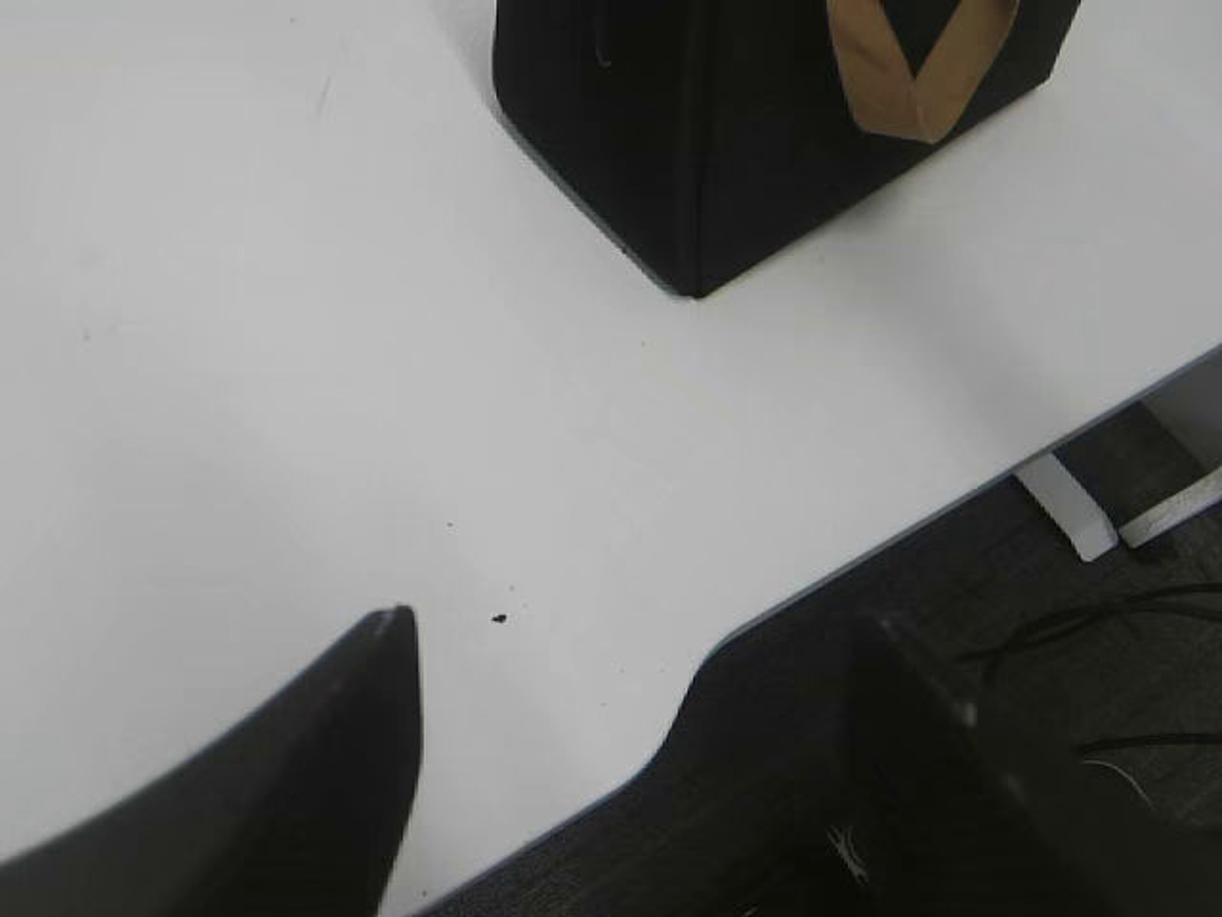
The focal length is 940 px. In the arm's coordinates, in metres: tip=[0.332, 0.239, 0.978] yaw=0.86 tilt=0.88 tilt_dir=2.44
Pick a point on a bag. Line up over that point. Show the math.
Bag: pixel (724, 113)
Where the gripper would land: (625, 850)
Gap right in the picture ≈ 0.035 m
Gap up in the picture ≈ 0.236 m
Picture right, in the arm's axes = (cos(yaw), sin(yaw)) = (cos(0.86), sin(0.86)) = (0.652, 0.758)
Picture up, in the arm's axes = (-sin(yaw), cos(yaw)) = (-0.758, 0.652)
Move = gap right × picture right + gap up × picture up = 0.035 × (0.652, 0.758) + 0.236 × (-0.758, 0.652) = (-0.156, 0.180) m
New position = tip + move = (0.332, 0.239) + (-0.156, 0.180) = (0.176, 0.419) m
Length of the move = √((-0.156)² + 0.180²) = 0.238 m
Lined up to begin with (within 0.02 m)? 0.238 ≥ 0.02, so no
